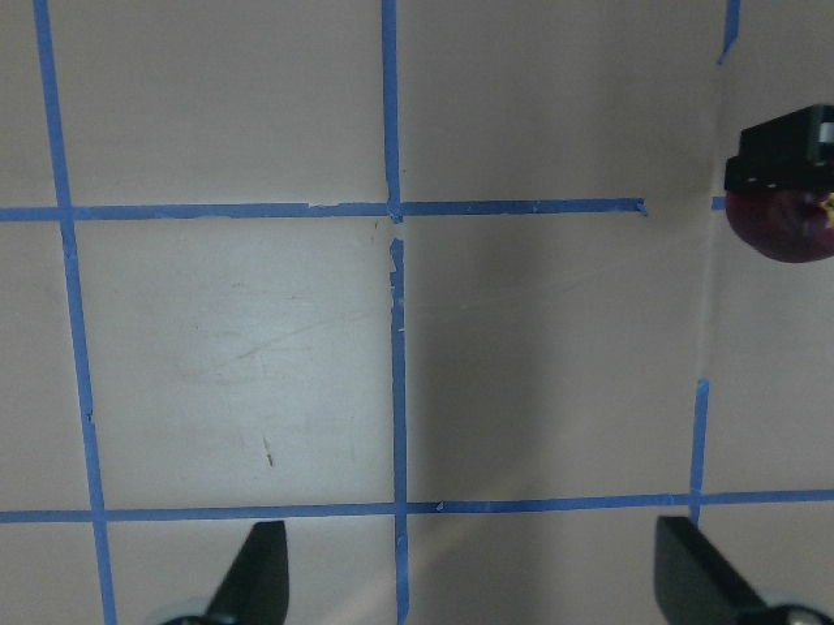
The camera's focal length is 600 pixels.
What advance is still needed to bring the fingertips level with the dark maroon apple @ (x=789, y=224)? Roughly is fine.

20 centimeters

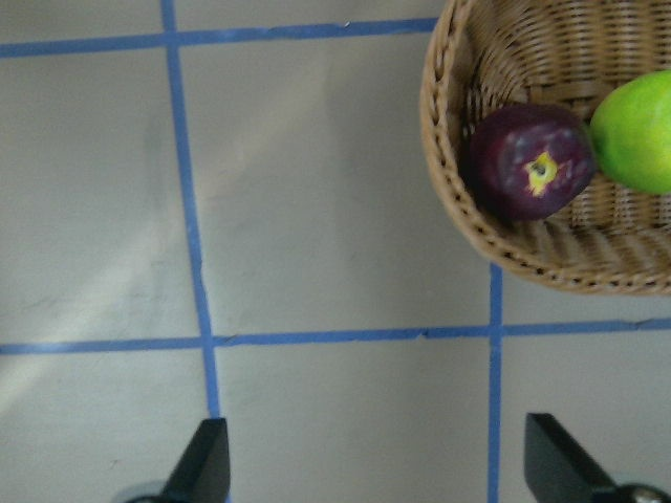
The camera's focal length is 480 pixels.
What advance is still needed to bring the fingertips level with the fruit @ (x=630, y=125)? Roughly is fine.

15 centimeters

